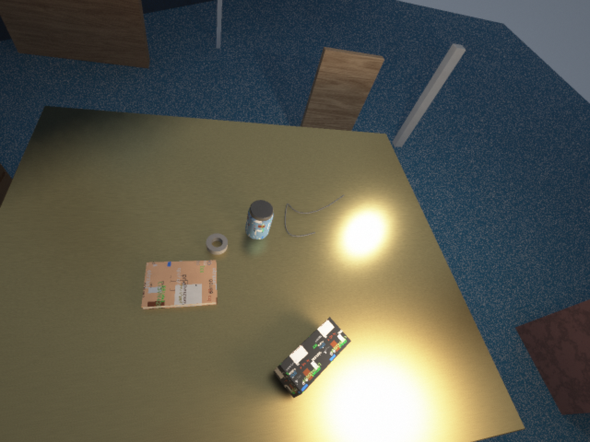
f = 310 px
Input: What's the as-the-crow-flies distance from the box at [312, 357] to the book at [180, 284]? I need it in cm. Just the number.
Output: 37.5
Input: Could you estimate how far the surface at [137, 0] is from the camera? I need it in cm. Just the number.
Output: 203.9
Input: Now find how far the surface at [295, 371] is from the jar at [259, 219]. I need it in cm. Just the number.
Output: 39.1
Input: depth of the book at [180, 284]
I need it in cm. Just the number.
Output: 80.1
